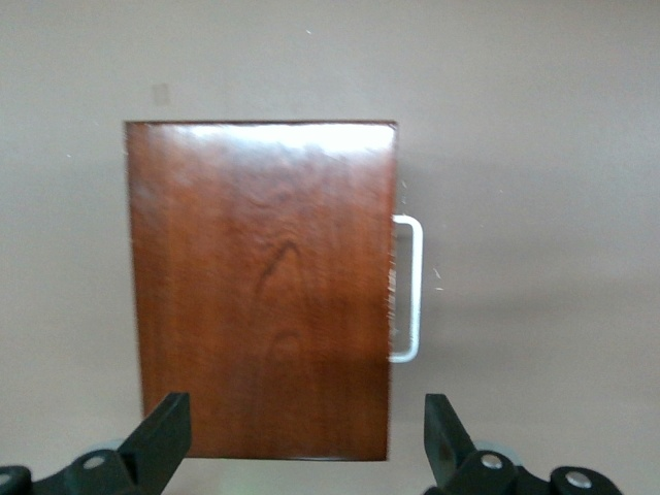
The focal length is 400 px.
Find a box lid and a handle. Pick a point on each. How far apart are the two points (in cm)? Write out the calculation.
Box lid: pixel (263, 289), depth ≈ 39.1 cm
Handle: pixel (417, 289), depth ≈ 59.6 cm
Offset across the image ≈ 19.4 cm
Depth offset = 59.6 − 39.1 = 20.5 cm
Straight-line distance = √(offset across the image² + depth offset²) = √(19.4² + 20.5²) = 28.2 cm
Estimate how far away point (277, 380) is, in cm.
40.3
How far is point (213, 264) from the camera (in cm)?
38.9
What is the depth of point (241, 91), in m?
0.57
